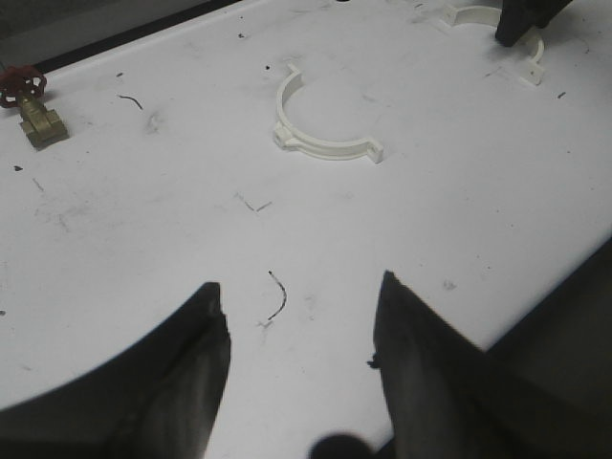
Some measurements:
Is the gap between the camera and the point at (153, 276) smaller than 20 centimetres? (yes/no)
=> No.
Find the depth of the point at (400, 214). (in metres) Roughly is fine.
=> Approx. 0.43 metres.
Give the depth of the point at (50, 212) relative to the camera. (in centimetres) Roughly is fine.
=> Approx. 41 centimetres.
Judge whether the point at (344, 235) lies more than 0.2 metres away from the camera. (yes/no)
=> Yes.
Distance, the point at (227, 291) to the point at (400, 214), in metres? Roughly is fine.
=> Approx. 0.17 metres.
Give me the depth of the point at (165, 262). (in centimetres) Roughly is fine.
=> Approx. 39 centimetres.
